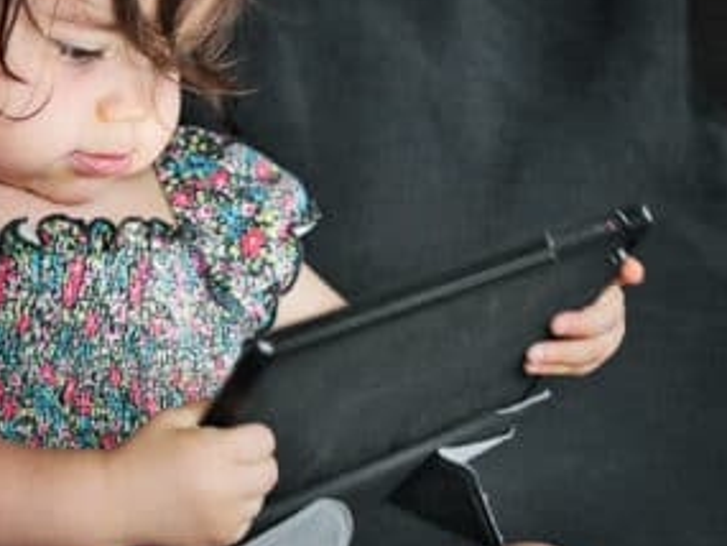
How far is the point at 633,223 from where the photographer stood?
4.02ft

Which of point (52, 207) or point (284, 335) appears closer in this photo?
point (284, 335)

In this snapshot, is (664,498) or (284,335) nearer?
(284,335)

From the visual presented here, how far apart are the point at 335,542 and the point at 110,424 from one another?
0.51ft

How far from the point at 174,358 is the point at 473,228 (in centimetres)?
30

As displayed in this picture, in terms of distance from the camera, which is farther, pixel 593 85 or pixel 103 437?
pixel 593 85

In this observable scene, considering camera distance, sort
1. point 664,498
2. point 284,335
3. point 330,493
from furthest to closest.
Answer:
point 664,498 → point 330,493 → point 284,335

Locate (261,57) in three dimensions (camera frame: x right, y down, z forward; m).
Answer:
(-0.07, -0.15, 1.46)

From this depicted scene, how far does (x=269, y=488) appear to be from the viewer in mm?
1136

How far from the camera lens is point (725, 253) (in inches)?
61.4

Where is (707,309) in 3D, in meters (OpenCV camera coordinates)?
(0.26, 0.03, 1.52)

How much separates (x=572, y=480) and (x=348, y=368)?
382mm

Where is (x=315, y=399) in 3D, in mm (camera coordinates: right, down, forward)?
(-26, 68, 1093)

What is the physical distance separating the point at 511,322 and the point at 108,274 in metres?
0.25

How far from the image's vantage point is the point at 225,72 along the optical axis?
4.64ft

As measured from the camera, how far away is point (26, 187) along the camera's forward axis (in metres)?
1.26

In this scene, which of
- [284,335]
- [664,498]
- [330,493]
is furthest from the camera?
[664,498]

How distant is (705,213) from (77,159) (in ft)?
1.86

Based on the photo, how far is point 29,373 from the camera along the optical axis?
1232 millimetres

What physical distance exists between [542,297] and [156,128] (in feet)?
0.82

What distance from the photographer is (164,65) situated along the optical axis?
122 centimetres

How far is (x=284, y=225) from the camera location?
1.38 meters

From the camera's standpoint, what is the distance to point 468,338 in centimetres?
117
